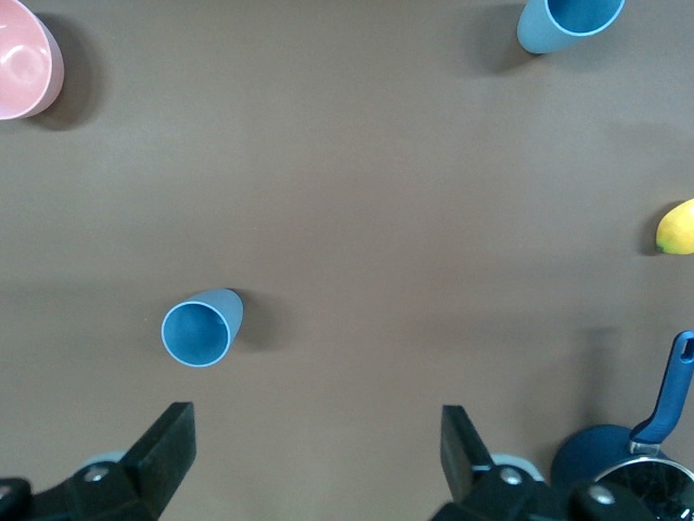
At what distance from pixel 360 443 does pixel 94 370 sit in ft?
1.29

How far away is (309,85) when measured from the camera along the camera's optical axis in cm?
51.2

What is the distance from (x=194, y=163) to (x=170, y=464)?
46.7 cm

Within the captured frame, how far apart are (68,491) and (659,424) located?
0.61 m

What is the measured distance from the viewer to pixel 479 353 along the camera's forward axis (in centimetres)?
57.6

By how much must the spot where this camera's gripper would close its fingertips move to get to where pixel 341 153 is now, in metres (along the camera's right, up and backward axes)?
(0.000, 0.196, -0.363)

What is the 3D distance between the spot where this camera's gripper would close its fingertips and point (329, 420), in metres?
0.47

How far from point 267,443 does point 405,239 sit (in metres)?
0.36

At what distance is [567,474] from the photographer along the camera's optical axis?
0.56m

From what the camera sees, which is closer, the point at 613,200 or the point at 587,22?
the point at 587,22

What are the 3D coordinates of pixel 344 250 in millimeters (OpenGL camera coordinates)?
(-7, 16, -551)

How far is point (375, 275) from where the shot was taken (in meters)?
0.56

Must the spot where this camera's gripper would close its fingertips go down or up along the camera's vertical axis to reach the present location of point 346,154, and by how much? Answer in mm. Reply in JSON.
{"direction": "up", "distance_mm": 195}

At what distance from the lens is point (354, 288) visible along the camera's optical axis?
1.841 feet

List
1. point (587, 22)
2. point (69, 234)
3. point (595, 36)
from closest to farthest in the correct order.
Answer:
point (587, 22) < point (595, 36) < point (69, 234)

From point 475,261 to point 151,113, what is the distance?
1.489ft

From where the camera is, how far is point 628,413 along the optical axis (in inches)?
23.20

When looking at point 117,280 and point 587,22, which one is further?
point 117,280

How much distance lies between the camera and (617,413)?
0.59m

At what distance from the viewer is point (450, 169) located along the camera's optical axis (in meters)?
0.53

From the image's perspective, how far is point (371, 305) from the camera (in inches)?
22.26

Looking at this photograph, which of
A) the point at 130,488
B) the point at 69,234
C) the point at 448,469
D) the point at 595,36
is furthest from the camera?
the point at 69,234

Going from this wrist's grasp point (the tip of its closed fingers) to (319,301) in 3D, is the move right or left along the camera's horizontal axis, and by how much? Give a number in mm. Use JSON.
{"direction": "left", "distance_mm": 30}

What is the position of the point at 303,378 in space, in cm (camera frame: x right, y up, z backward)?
(-6.5, -16.3, -58.8)

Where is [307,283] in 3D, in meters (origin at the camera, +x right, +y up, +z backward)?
(-0.056, -0.029, -0.561)

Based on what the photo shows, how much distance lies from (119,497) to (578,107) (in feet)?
1.93

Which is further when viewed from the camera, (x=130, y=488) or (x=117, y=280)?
(x=117, y=280)
